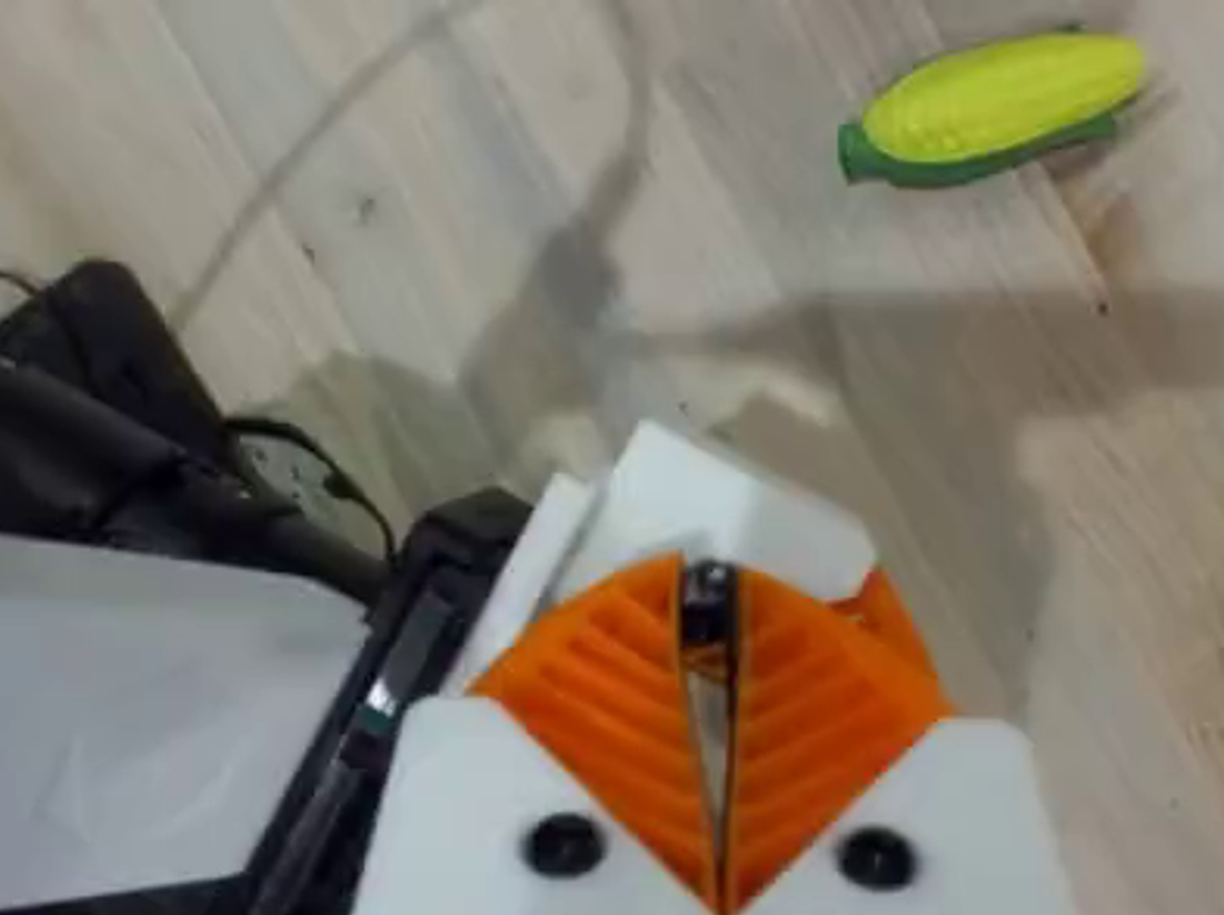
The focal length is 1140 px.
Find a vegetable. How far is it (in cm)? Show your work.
Pixel: (995, 101)
Endpoints: (839, 157), (1144, 58)
Size in pixels = √((1144 − 839)² + (157 − 58)²) = 321 px
Physical size ≈ 9.4 cm
Depth = focal length × physical size / size in pixels = 1140 × 9.4 / 321 = 33.4 cm
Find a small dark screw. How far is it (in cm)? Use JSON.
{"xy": [705, 602], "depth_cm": 17.4}
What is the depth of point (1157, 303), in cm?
36.9
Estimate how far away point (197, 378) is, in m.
0.419
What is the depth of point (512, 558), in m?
0.212
